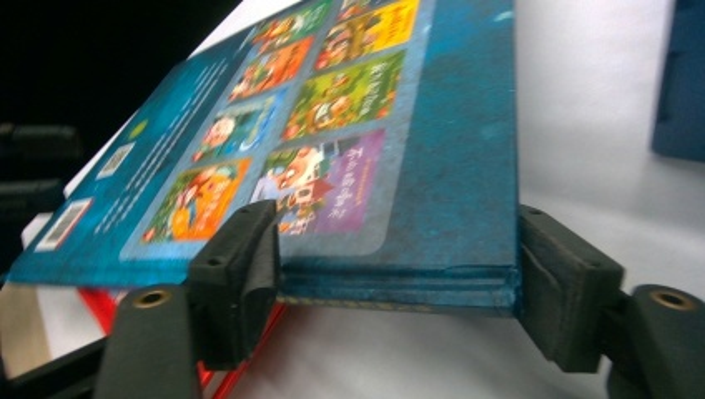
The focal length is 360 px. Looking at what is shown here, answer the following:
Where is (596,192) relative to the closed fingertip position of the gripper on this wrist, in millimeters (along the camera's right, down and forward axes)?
(76, -9, 12)

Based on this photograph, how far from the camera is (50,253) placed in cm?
21.4

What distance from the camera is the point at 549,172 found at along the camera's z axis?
0.14 metres

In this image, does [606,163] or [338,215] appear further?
[606,163]

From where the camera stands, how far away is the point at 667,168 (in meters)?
0.12

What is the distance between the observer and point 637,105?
13.5 centimetres

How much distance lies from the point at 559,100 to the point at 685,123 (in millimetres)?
54

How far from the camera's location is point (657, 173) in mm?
118

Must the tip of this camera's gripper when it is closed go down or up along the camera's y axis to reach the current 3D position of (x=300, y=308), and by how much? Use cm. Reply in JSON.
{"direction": "down", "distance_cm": 4.1}

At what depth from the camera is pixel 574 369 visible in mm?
68

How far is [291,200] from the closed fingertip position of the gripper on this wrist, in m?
0.04

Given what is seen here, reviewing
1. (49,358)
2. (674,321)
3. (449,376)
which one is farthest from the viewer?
(49,358)

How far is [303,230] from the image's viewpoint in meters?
0.11

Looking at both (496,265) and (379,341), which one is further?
(379,341)

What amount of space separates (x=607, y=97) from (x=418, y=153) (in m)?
0.09

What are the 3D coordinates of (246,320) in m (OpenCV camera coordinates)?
(-0.021, 0.024, 0.071)

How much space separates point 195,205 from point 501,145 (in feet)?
0.46

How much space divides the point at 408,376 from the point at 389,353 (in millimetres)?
10

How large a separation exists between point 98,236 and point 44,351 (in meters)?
0.12

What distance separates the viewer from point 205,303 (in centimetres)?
6.7

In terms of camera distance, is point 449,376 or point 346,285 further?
point 449,376

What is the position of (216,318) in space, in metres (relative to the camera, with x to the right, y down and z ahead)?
(-0.025, 0.022, 0.068)

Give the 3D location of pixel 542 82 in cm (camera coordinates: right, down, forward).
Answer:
(8.7, -5.4, 16.4)

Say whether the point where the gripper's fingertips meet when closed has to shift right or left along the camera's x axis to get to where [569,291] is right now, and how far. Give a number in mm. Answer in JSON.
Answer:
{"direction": "right", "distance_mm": 30}

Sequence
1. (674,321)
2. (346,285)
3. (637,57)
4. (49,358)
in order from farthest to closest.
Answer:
1. (49,358)
2. (637,57)
3. (346,285)
4. (674,321)

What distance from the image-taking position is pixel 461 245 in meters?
0.08

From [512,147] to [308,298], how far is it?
6.5 cm
